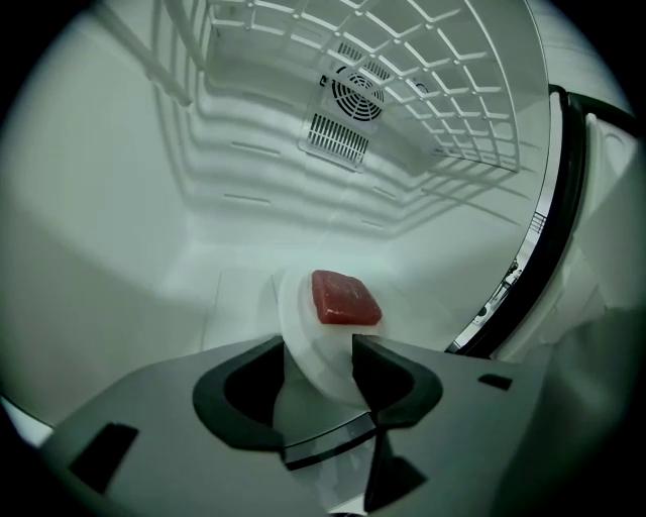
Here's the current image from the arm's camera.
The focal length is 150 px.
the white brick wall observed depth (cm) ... Not visible
